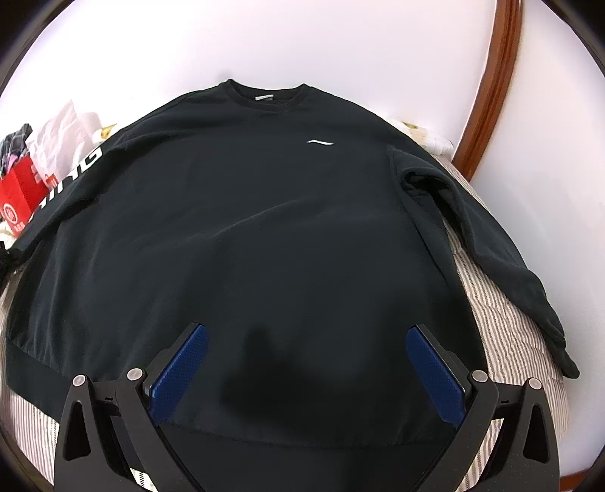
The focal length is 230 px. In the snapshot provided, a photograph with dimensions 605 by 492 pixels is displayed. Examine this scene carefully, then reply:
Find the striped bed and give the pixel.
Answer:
(502, 313)

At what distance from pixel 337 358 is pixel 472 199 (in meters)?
0.318

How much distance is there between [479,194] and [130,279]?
70.9 cm

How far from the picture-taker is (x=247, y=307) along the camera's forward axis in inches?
6.18

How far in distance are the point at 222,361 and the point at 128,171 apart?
12.01 inches

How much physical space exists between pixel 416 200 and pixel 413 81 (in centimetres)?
40.3

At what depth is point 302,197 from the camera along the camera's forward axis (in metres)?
0.246

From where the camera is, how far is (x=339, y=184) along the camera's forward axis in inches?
10.74

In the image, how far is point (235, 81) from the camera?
413 millimetres

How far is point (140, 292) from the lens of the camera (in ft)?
0.488

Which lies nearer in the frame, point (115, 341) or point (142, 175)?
point (115, 341)

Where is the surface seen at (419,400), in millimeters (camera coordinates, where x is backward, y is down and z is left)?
(-127, 103, -79)

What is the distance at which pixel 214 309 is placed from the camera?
0.151 metres

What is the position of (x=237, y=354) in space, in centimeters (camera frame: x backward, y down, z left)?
(-13.6, 6.4, 4.5)

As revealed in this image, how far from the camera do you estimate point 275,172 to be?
0.895 feet

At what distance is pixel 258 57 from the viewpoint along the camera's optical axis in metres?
0.375

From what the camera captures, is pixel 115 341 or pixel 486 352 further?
pixel 486 352

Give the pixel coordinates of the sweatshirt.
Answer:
(241, 212)

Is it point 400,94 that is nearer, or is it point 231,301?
point 231,301
